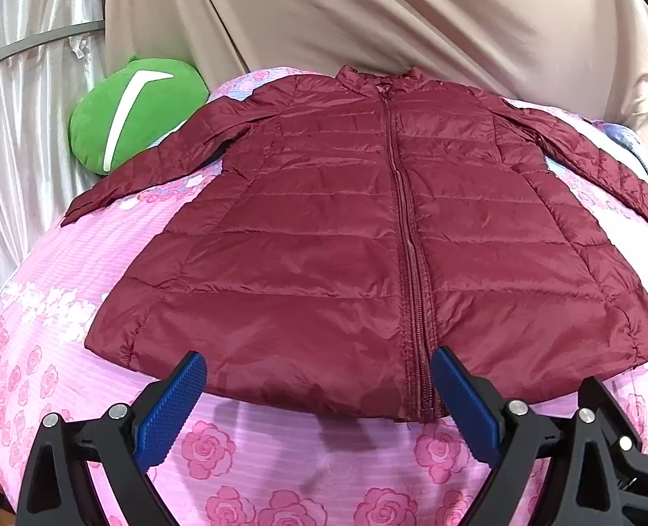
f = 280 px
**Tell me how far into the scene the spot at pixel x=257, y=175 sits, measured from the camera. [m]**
I'd estimate 0.340 m.

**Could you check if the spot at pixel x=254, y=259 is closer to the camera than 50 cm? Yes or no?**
yes

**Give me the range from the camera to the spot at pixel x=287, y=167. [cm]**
The spot at pixel x=287, y=167 sits about 34.5 cm away.

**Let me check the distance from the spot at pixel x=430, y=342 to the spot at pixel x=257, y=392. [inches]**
It comes to 3.9 in.

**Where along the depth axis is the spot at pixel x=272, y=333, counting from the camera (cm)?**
I'd say 16.3 cm.

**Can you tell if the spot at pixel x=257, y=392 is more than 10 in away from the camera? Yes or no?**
no

